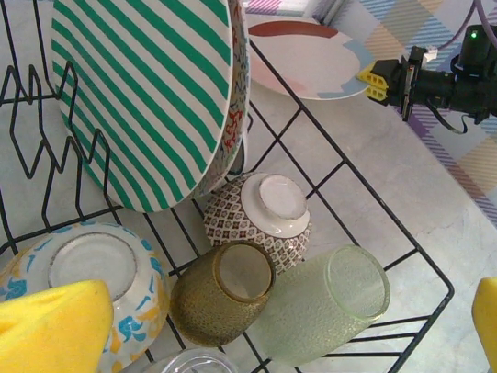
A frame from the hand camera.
1. Is the amber cup at (220, 295) narrow enough to fit between gripper fingers that open to 0.026 meters? Format: JSON
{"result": false}
2. quick one: in the image, would the pale-green cup at (322, 304) go down or up to get to the brown-patterned bowl at (261, 211)? Format: JSON
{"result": "up"}
3. The amber cup at (220, 295) stays put; if you carried the blue-patterned bowl at (92, 271) there, would you move it right or left across the image? Format: JSON
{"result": "right"}
4. For reaching the brown-patterned bowl at (261, 211), does the amber cup at (220, 295) go up or down in the picture? Format: JSON
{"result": "up"}
5. Moving the pale-green cup at (322, 304) toward the amber cup at (220, 295): is that a move to the left or to the right in this view? Format: JSON
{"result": "left"}
6. Keeping the brown-patterned bowl at (261, 211) where it is, which way must the blue-patterned bowl at (92, 271) be moved to reach it, right or left? Format: JSON
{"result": "right"}
